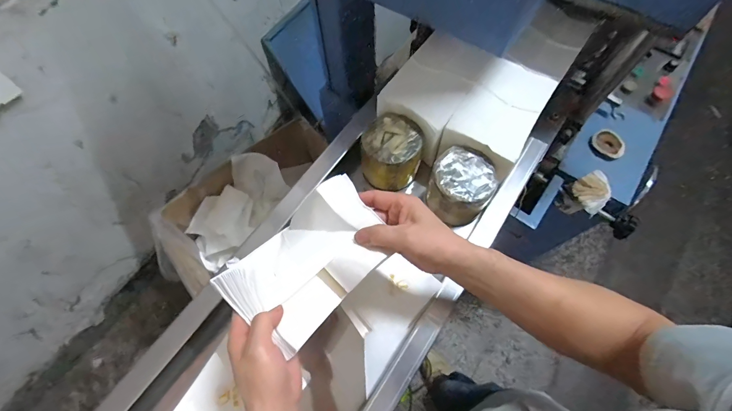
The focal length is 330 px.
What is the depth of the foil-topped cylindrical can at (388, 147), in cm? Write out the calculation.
Endpoints: (392, 113), (392, 191)
Physical size ≈ 13.1 cm
Apparent size = 191 - 113 = 78 px
Depth = focal length * physical size / apparent size = 330 * 13.1 / 78 = 55.4 cm
